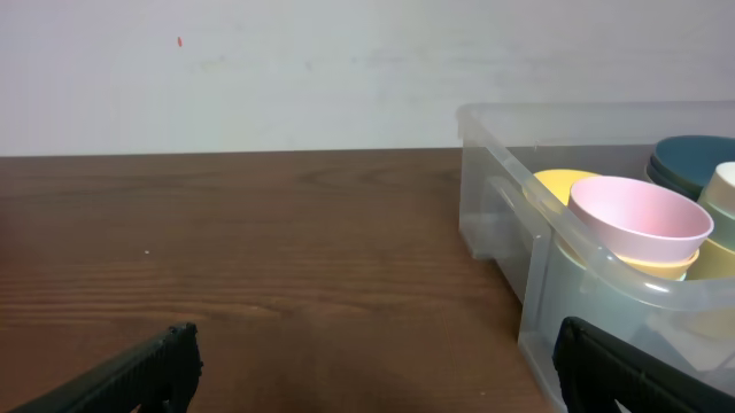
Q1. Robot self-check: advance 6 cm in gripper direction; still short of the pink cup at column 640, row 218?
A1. Yes.

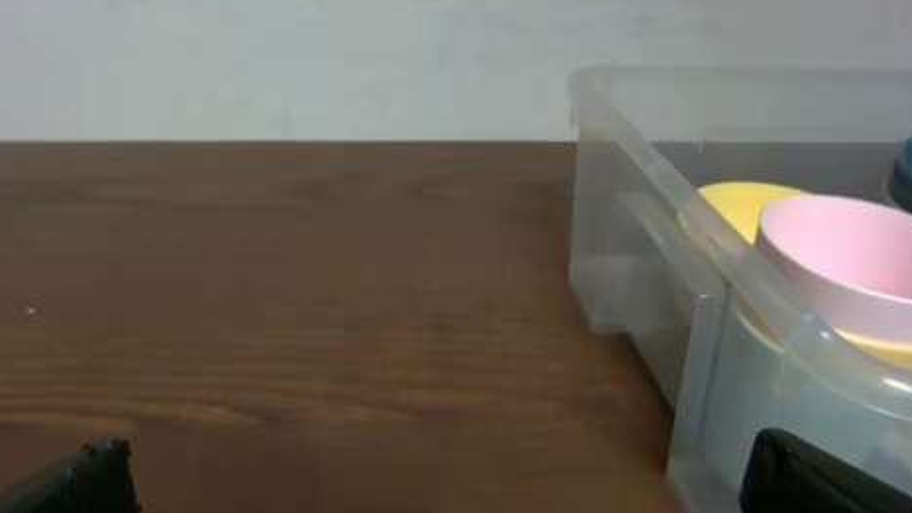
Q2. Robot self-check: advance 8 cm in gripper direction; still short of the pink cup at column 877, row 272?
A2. Yes.

